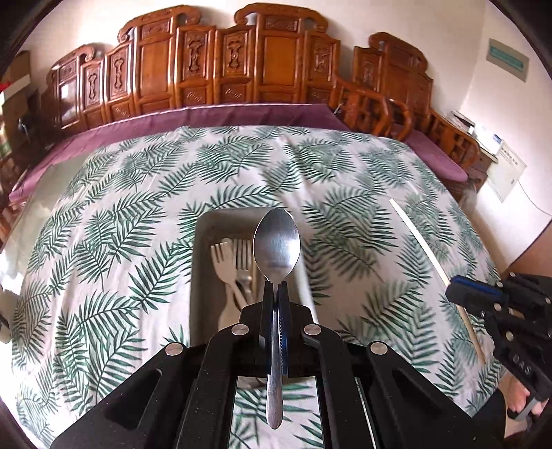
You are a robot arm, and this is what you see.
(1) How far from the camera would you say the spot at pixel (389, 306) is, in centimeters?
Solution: 25.9 cm
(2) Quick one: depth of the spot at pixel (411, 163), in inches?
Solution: 21.5 in
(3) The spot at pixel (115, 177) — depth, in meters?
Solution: 0.375 m
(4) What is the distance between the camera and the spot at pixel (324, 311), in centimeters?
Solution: 25.1 cm
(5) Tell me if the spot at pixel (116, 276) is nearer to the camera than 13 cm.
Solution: No
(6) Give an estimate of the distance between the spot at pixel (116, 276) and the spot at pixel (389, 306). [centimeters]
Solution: 39.7 cm
